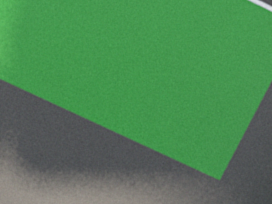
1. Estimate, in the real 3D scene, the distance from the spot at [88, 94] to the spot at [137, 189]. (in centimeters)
4 cm
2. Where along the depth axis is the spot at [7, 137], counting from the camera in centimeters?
16 cm
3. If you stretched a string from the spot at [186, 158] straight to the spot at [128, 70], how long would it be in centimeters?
4 cm
